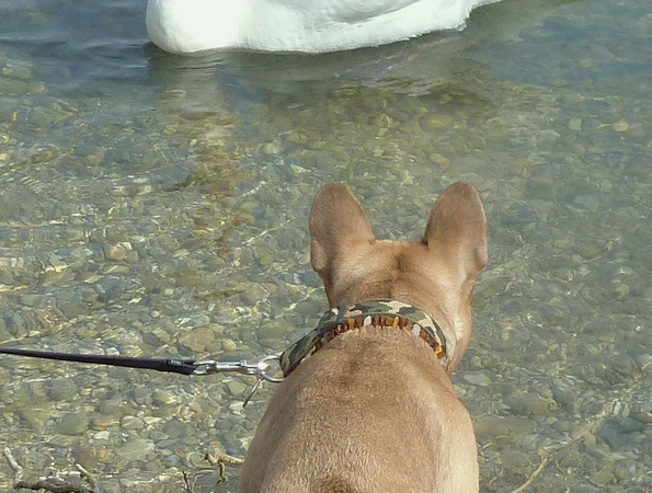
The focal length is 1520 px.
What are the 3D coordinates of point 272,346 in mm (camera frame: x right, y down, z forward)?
(-206, 389, 5930)

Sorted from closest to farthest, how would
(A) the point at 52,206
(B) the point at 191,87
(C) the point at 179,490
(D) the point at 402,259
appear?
(D) the point at 402,259, (C) the point at 179,490, (A) the point at 52,206, (B) the point at 191,87

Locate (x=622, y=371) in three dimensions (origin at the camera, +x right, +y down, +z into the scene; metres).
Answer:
(1.12, 0.47, 5.67)

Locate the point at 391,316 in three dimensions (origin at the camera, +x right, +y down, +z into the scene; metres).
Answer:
(0.15, 0.16, 3.58)

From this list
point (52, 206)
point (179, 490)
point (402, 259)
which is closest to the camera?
point (402, 259)

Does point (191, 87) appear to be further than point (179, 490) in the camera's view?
Yes

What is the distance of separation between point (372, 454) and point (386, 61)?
5486 millimetres

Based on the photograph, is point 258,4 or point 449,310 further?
point 258,4

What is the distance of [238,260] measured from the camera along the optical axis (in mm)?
6451

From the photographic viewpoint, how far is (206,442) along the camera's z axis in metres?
5.44

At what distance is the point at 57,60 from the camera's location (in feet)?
27.0

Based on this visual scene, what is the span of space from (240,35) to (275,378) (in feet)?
14.9

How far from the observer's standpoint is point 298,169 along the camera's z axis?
7192mm

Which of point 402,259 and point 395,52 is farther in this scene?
point 395,52

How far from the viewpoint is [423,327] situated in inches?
142

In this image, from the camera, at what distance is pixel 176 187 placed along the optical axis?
23.2 ft

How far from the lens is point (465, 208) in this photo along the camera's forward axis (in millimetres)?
3841

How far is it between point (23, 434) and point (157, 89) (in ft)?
9.83

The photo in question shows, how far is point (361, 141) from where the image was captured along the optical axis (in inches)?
294

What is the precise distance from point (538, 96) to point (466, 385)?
8.20 feet

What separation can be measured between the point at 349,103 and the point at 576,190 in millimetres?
1507

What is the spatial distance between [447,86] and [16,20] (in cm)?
245

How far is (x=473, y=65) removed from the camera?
8.24 metres
